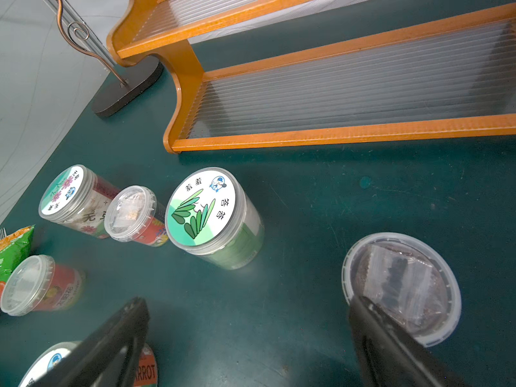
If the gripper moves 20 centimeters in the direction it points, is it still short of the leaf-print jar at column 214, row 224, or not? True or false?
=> false
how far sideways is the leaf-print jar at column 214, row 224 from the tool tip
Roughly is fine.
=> 3 centimeters to the left
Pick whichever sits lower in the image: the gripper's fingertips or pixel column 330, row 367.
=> pixel column 330, row 367
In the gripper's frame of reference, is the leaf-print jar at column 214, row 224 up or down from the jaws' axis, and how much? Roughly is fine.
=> 3 centimeters down
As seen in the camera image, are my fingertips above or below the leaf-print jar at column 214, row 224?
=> below
